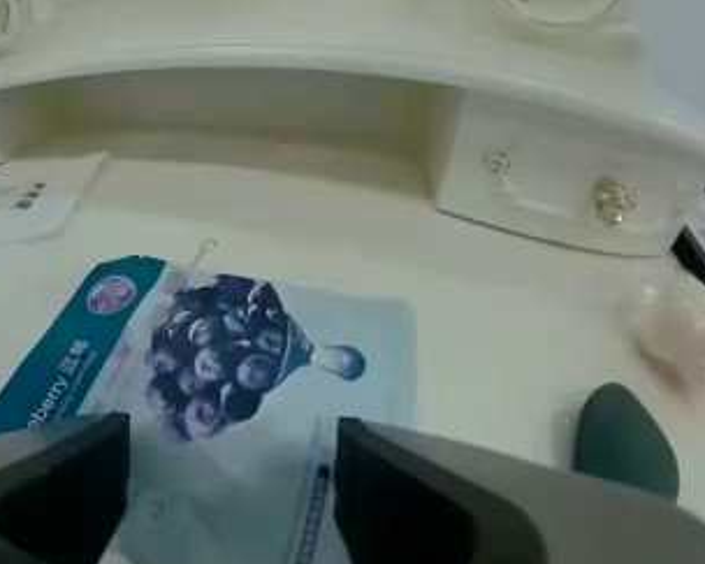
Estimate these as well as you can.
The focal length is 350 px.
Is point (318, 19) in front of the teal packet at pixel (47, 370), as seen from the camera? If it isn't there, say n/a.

No.

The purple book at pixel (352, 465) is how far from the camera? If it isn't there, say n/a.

n/a

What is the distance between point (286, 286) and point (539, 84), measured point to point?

Approximately 14.6 cm.

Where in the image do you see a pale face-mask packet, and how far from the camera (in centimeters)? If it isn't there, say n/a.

(233, 360), 12.9 cm

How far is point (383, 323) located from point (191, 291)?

Approximately 8.7 cm.

